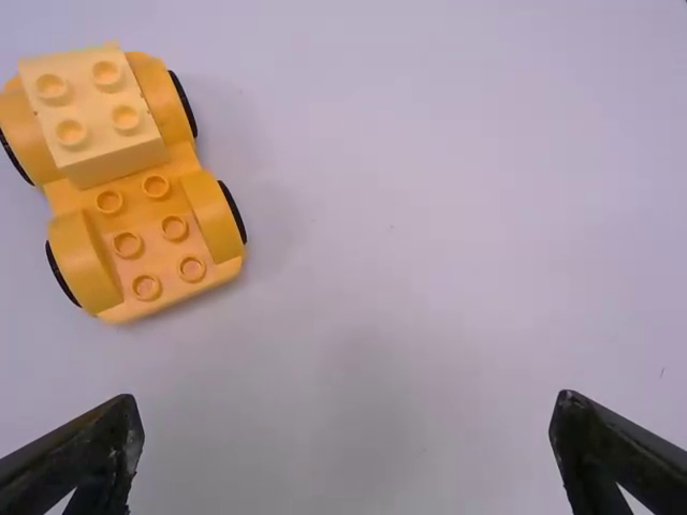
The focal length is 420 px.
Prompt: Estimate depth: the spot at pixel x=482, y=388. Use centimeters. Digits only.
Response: 19

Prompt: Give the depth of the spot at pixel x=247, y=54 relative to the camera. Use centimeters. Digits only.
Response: 19

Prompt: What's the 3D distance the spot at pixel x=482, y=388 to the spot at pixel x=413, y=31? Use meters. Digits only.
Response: 0.18

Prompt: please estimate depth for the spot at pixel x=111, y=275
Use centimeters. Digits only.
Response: 13

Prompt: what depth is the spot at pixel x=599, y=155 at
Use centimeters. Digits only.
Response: 24

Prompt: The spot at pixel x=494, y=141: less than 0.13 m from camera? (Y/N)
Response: N

